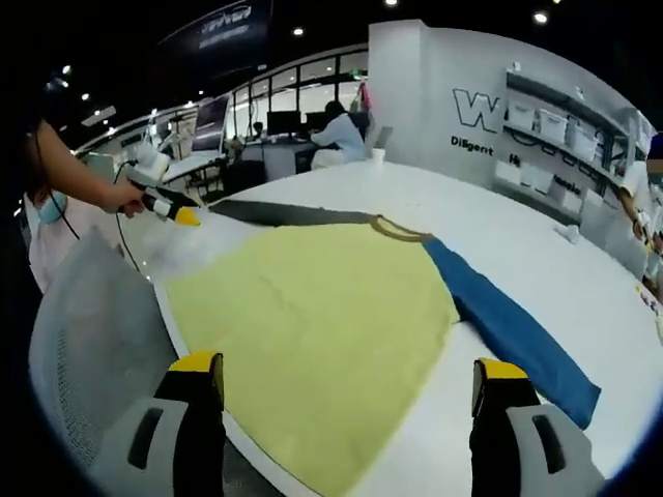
**Question:** How far does the spot at (178, 325) lie from the point of view of this shot? Tell me briefly.
**Answer:** The camera is 22.0cm from the spot at (178, 325).

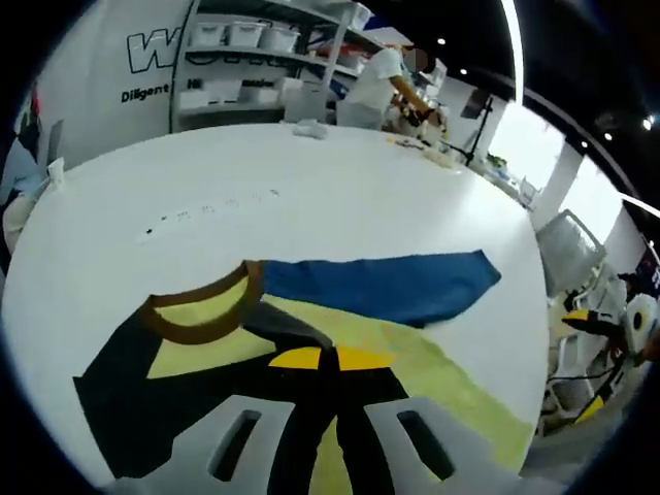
**Question:** How far does the spot at (164, 289) lie from the point of view of this shot? Tell me briefly.
**Answer:** The camera is 18.2cm from the spot at (164, 289).

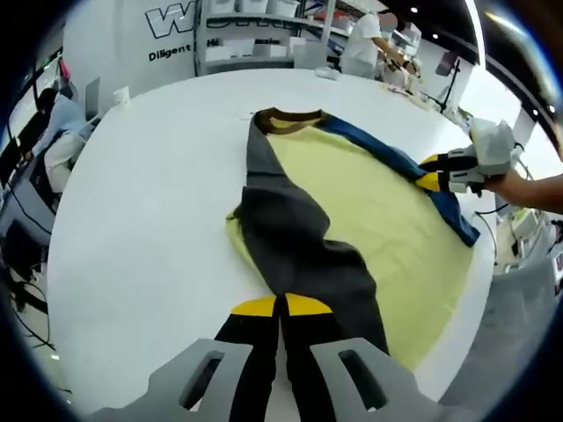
**Question:** How far does the spot at (252, 145) lie from the point of view of this shot? Tell me briefly.
**Answer:** The camera is 25.0cm from the spot at (252, 145).

